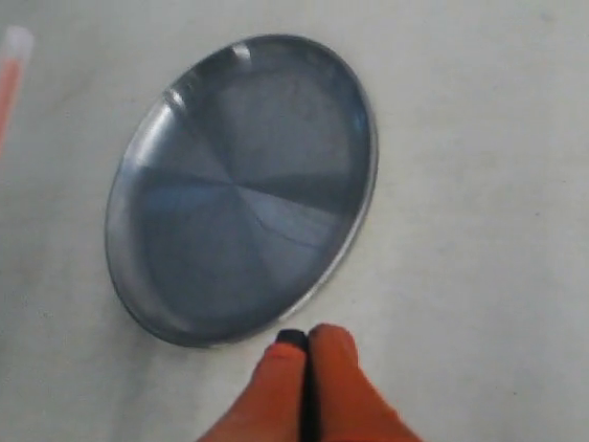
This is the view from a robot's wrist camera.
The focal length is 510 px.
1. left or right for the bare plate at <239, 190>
Looks like left.
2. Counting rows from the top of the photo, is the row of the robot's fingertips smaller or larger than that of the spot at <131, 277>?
The row number is larger for the robot's fingertips.
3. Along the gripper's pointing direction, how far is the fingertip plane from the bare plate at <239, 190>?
31.3cm in the pointing direction.
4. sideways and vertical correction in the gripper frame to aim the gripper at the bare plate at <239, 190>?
You'd move 5.6cm left and 4.7cm down.
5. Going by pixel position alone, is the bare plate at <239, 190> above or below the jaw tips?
The bare plate at <239, 190> appears above the jaw tips in the image.
